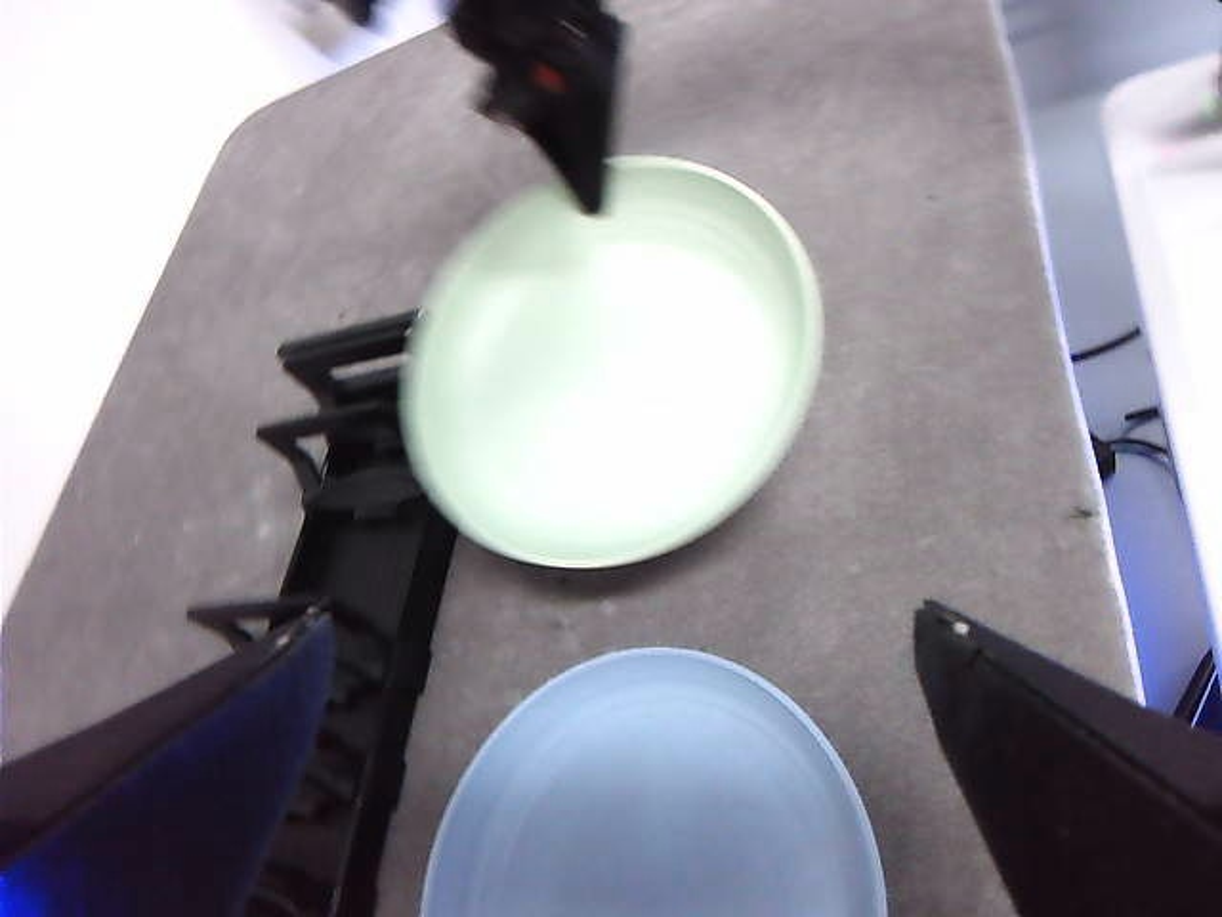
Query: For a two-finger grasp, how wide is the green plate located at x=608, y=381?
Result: 213 millimetres
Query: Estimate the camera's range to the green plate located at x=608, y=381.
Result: 459 millimetres
